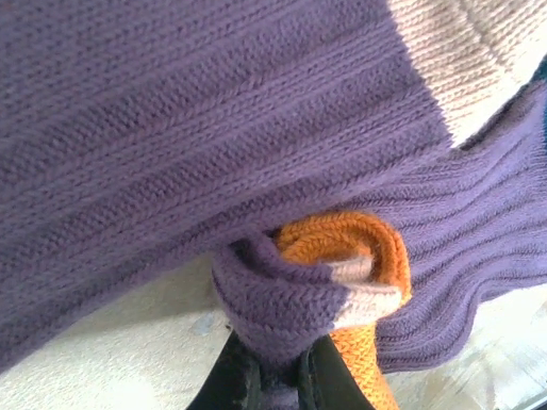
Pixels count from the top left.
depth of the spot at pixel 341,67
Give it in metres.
about 0.067m
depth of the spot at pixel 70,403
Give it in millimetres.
about 94mm
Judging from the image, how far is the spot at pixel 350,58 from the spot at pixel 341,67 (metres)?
about 0.002m
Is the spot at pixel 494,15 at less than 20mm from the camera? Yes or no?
no
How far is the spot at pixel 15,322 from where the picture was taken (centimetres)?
about 6.5cm
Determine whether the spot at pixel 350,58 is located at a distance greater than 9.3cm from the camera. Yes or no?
no
